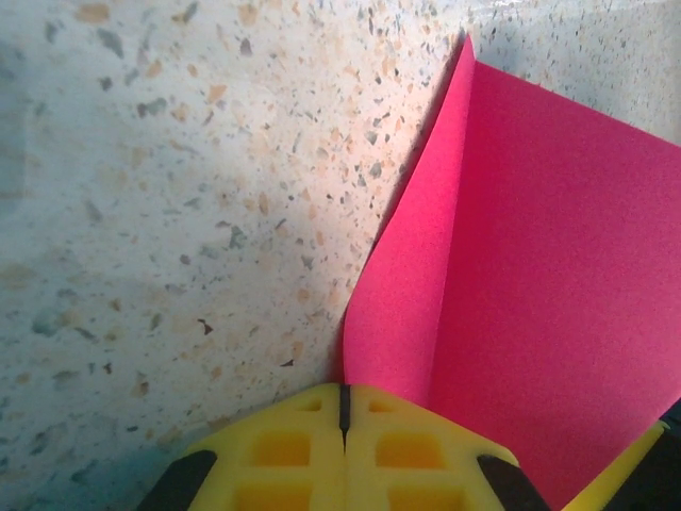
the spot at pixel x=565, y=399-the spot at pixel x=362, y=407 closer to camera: spot at pixel x=362, y=407
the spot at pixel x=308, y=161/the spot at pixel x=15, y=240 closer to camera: spot at pixel x=15, y=240
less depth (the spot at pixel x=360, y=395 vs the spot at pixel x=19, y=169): spot at pixel x=19, y=169
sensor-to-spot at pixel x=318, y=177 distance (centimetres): 7.8
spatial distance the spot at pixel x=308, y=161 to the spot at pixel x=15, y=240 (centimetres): 4.5
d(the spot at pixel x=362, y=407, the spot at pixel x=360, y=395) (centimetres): 0.5
